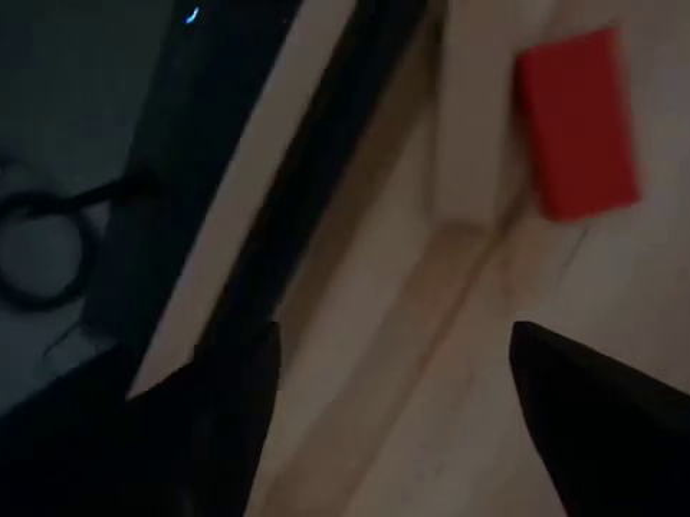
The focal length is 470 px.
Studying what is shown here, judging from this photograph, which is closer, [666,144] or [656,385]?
[656,385]

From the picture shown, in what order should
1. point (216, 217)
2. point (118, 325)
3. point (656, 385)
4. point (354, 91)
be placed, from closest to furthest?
point (656, 385), point (354, 91), point (216, 217), point (118, 325)

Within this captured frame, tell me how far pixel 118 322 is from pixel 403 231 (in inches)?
5.21

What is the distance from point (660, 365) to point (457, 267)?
0.089m

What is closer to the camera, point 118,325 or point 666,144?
point 666,144

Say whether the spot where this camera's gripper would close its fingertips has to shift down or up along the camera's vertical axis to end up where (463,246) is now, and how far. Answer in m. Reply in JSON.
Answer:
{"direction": "up", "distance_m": 0.025}

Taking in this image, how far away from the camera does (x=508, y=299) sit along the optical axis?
0.593 ft

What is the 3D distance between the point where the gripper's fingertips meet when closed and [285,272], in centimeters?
8.2

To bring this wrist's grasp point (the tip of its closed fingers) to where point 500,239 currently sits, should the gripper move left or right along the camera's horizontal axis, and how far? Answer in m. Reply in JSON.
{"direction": "right", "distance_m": 0.047}

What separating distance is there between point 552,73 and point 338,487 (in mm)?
185

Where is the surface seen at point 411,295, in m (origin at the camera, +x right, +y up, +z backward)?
(0.027, -0.015, -0.185)

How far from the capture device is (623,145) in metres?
0.152

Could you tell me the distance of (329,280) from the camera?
18.8cm

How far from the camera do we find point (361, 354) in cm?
19.2

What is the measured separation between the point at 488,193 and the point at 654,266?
0.234ft

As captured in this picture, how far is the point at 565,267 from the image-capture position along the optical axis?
0.576 feet

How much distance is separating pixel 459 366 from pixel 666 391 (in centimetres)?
12.2

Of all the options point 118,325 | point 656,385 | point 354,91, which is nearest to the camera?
point 656,385

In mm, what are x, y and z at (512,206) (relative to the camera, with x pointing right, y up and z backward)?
(63, 20, -174)

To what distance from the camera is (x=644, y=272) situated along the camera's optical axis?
0.565ft

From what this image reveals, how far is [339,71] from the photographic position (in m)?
0.158

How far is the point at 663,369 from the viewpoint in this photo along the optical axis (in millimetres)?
178

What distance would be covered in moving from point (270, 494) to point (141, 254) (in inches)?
4.77

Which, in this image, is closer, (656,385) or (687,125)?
(656,385)

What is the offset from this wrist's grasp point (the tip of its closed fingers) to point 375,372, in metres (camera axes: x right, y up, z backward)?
(0.000, -0.027, -0.084)

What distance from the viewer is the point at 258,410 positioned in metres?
0.086

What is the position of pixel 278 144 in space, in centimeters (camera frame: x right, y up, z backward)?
(-2.4, 4.1, -16.7)
